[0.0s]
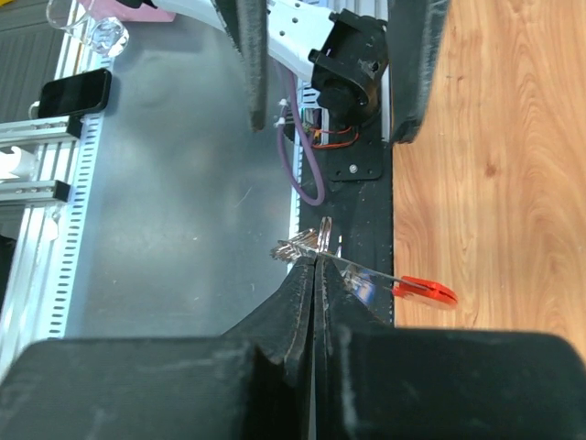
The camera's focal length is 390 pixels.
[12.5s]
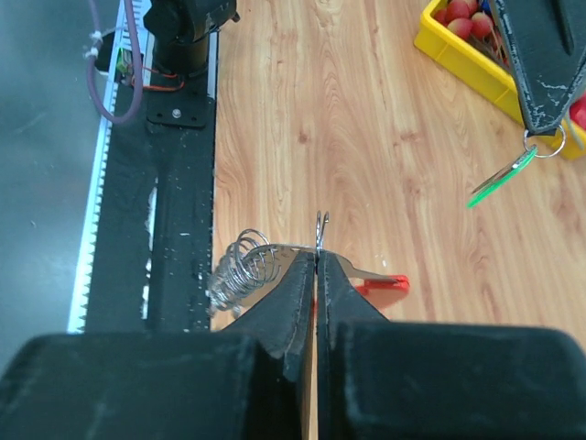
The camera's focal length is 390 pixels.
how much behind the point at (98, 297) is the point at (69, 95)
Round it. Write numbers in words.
seven centimetres
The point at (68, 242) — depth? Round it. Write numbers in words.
forty-one centimetres
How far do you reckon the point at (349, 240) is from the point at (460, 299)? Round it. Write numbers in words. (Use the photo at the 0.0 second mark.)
fourteen centimetres
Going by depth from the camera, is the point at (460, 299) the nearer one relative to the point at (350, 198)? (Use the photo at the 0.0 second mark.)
yep
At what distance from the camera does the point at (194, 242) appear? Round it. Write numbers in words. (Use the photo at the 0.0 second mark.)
fifty-five centimetres
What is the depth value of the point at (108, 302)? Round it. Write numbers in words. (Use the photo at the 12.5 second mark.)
forty centimetres
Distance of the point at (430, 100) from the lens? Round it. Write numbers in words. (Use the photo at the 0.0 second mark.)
fifty centimetres
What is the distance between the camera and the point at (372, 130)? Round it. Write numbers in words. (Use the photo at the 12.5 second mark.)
fifty-seven centimetres
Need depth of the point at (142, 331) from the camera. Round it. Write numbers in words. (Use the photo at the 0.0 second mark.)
fifty-five centimetres
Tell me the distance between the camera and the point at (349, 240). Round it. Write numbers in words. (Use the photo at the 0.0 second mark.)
forty-eight centimetres
